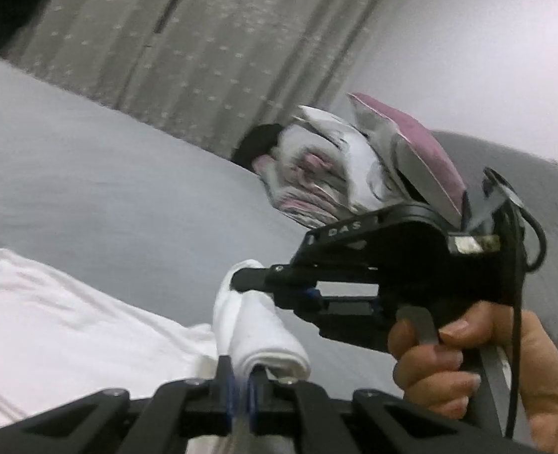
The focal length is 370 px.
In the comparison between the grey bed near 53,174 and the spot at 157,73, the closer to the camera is the grey bed near 53,174.
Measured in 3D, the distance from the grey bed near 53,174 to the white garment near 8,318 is 33.0 cm.
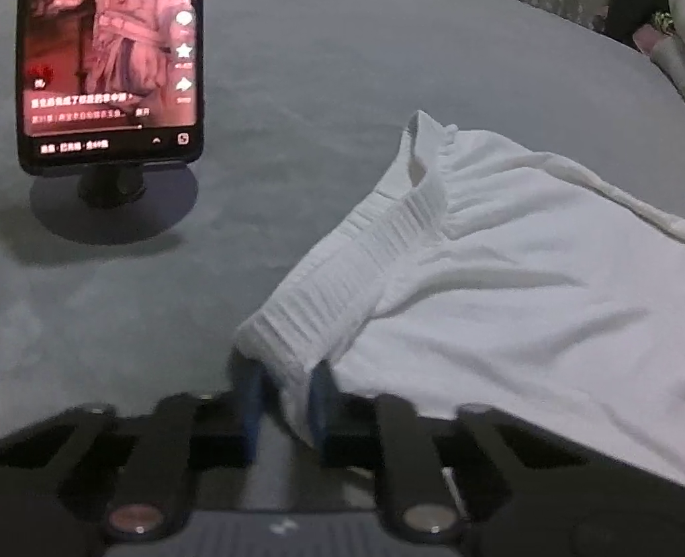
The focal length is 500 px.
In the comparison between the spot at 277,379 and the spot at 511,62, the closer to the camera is the spot at 277,379.
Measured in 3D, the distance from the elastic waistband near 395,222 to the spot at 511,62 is 48.0 cm.
